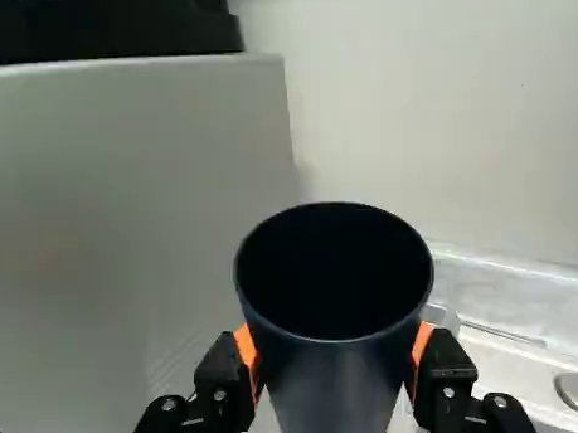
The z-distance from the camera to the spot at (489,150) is 33.3 cm.
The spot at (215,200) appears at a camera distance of 30.0 cm.
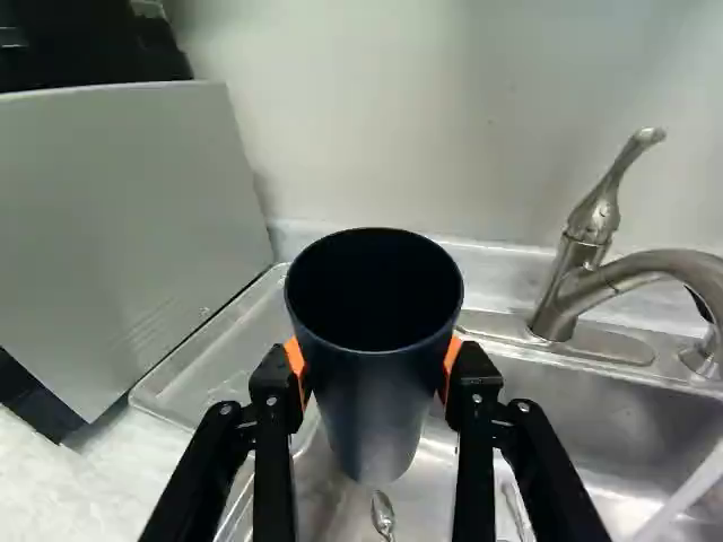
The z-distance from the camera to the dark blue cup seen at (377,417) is 11.7 cm.
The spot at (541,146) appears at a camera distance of 35.8 cm.
